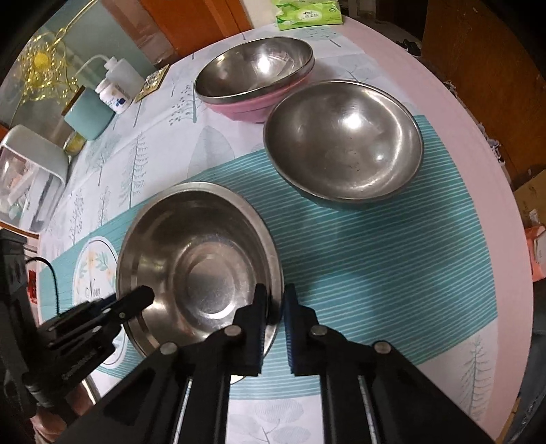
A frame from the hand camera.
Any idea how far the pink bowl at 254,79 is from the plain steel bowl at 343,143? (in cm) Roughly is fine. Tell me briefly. 13 cm or so.
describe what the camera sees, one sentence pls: A black gripper reaches over a cluttered table with several shiny metal bowls, one of them resting in a pink bowl, and the gripper's tips are at the rim of the nearest metal bowl.
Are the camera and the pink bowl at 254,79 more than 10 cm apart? yes
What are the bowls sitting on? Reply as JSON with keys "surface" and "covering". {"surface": "table", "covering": "teal and white patterned cloth with a pink border"}
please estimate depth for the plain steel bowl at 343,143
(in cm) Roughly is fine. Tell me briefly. 14 cm.
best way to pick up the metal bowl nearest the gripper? Pinch the rim, keep it level
